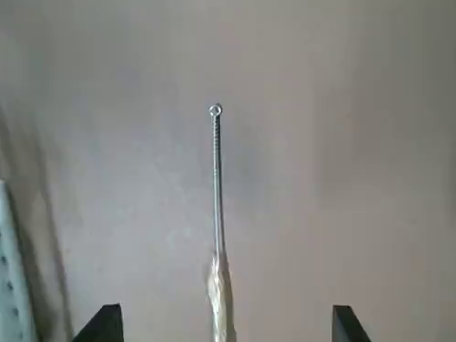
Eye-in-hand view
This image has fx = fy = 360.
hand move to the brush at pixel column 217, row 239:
left 14 mm / up 5 mm / forward 97 mm
